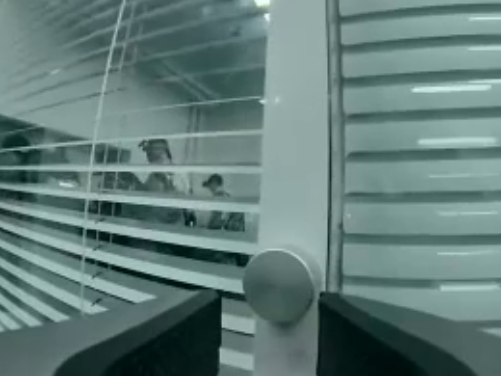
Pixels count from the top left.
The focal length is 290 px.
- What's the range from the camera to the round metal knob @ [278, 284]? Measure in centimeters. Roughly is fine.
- 11 centimeters from the camera.
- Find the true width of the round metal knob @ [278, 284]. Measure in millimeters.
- Probably around 29 millimeters.
